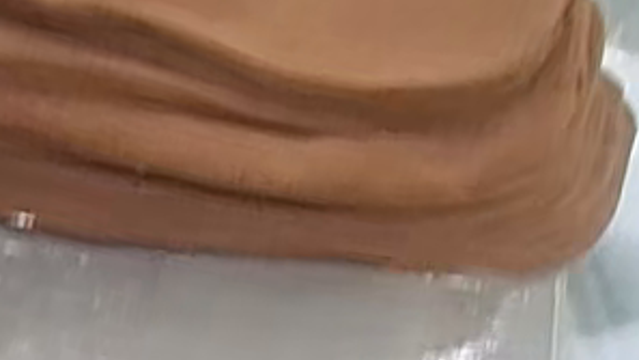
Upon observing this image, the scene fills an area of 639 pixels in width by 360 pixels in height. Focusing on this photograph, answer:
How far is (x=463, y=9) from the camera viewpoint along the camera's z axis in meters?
0.723

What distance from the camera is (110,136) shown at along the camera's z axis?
729 mm

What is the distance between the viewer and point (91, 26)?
0.726 meters

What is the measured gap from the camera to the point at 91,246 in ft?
2.566

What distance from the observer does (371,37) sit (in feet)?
2.391

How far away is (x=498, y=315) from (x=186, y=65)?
0.239 m

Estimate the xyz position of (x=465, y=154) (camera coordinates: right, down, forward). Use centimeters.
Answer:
(8.5, -1.5, 69.3)

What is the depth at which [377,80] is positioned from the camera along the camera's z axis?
2.302ft

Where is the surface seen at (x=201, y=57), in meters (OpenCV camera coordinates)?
(-0.070, -0.073, 0.722)

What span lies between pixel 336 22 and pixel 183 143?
12.1 cm

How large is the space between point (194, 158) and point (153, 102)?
0.135ft

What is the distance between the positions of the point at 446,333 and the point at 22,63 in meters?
0.297

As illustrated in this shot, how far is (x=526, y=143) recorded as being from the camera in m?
0.684

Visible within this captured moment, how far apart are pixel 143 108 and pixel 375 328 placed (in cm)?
19.1

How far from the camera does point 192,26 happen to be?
2.399 ft

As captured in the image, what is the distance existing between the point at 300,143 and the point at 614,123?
0.774 feet

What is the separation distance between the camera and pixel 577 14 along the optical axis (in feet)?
2.478

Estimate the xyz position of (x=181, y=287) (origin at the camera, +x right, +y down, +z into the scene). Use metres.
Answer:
(-0.086, 0.068, 0.760)
